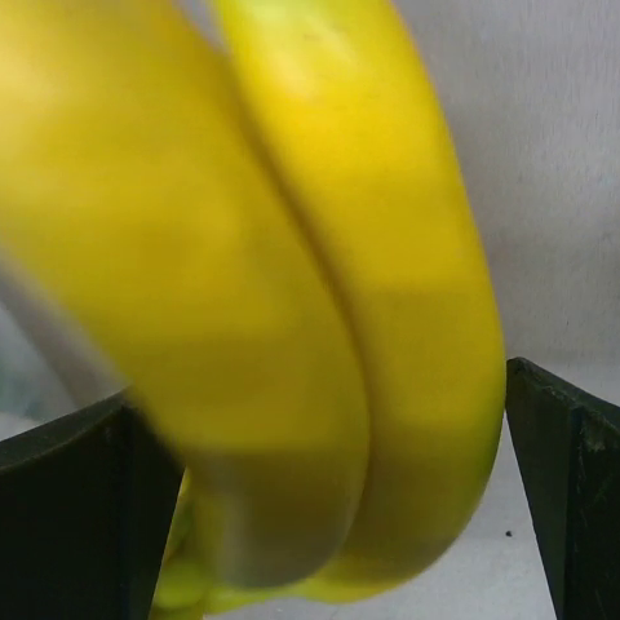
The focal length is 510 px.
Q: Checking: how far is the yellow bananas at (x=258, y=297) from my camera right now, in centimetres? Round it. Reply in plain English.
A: The z-distance from the camera to the yellow bananas at (x=258, y=297) is 10 cm.
